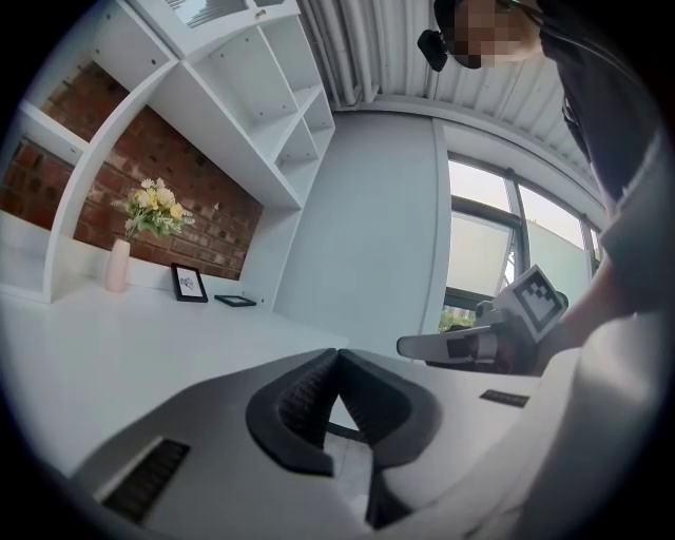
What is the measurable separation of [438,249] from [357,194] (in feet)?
2.059

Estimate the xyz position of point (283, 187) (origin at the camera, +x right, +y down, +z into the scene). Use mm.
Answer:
(-203, -322, 564)

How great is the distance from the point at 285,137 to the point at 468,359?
29.24 inches

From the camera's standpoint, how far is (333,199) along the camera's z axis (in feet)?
3.426

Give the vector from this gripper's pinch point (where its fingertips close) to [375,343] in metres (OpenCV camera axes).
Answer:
(0.215, 0.354, 0.706)

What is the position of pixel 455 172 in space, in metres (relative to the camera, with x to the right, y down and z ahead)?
(1.183, -0.963, 1.211)

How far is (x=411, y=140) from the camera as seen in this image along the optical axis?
1.020 m

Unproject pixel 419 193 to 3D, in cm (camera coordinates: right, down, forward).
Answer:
(55.5, -50.6, 92.7)

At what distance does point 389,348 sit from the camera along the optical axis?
31.31 inches

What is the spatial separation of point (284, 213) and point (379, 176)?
2.397ft

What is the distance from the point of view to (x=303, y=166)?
2.469ft

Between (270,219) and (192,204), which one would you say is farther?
(270,219)

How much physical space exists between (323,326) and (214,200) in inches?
33.34

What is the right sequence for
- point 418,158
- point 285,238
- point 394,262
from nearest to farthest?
point 285,238, point 394,262, point 418,158

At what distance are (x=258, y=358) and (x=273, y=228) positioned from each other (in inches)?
24.08

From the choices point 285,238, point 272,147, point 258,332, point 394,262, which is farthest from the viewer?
point 394,262

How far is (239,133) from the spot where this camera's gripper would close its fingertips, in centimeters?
54.3

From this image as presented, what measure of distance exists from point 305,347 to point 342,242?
69.9 centimetres

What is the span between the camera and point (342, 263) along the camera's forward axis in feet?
3.100

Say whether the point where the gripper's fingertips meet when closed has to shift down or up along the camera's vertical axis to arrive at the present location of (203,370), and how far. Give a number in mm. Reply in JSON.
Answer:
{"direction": "down", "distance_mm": 93}

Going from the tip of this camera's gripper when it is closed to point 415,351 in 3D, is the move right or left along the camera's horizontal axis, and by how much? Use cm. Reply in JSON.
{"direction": "right", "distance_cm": 7.5}

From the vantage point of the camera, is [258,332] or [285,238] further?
[285,238]

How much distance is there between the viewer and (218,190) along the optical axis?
568 mm

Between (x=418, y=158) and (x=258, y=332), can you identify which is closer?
(x=258, y=332)

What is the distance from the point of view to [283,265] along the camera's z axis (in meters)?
0.683

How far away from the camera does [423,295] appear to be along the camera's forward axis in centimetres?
81.2

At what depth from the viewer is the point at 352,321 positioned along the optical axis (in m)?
0.867
